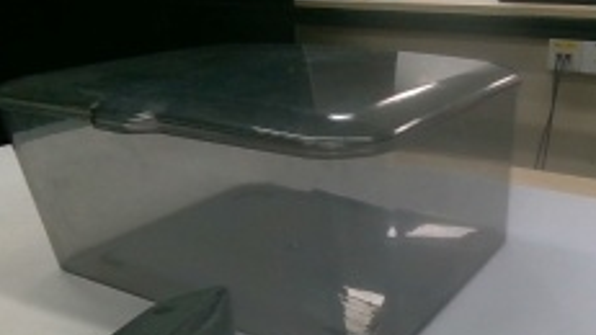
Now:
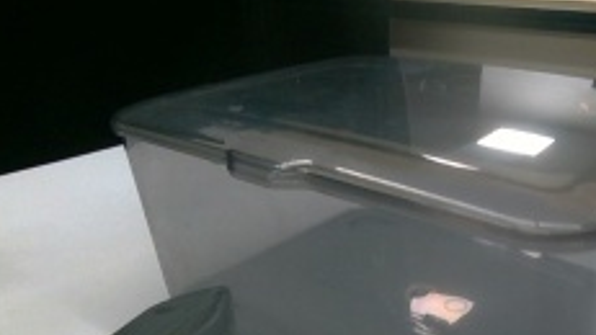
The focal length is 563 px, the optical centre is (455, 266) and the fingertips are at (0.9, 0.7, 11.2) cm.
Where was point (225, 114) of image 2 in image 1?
[93, 85]
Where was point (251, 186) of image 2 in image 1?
[111, 135]
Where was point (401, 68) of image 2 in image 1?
[263, 50]
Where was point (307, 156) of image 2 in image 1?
[157, 108]
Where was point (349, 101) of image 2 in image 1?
[203, 71]
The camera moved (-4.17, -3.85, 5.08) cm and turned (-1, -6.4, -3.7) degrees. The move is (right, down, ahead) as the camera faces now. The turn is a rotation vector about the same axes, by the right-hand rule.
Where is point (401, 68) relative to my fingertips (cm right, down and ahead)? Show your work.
Match in image 1: (263, 50)
Lens distortion: small
With the camera's turn undone = (263, 50) rotated by (1, 6.4, 3.7) degrees = (344, 36)
Shift in x = 344 - 401 = -57 px
Pixels from centre = 344 - 455 = -111 px
Depth = (focal length × move right - pixels from centre × move ahead) / shift = (563 × (-4.17) - (-111) × 5.08) / (-57) = (-2347.71 - (-563.88)) / (-57) = -1783.83 / (-57) = 31.3 cm
Right of the camera ≈ -3.0 cm
Down from the camera ≈ -11.2 cm
From the fingertips = (right, down, depth) - fingertips = (-3.0, -11.2, 31.3) - (0.9, 0.7, 11.2) = (-3.9, -11.9, 20.1) cm
Is that point where the fingertips would close? no
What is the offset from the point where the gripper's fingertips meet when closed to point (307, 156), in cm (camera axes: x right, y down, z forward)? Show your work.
Match in image 1: (157, 108)
Lens distortion: small
With the camera's turn undone = (157, 108) rotated by (1, 6.4, 3.7) degrees = (242, 89)
Shift in y = 89 - 156 = -67 px
Pixels from centre = 89 - 266 = -177 px
Depth = (focal length × move down - pixels from centre × move ahead) / shift = (563 × (-3.85) - (-177) × 5.08) / (-67) = (-2167.55 - (-899.16)) / (-67) = -1268.39 / (-67) = 18.9 cm
Right of the camera = (x - centre x) × depth / focal length = (307 - 455) × 18.9 / 563 = -5.0 cm
Down from the camera = (y - centre y) × depth / focal length = (156 - 266) × 18.9 / 563 = -3.7 cm
From the fingertips = (right, down, depth) - fingertips = (-5.0, -3.7, 18.9) - (0.9, 0.7, 11.2) = (-5.9, -4.4, 7.7) cm
Is that point where the fingertips would close? no
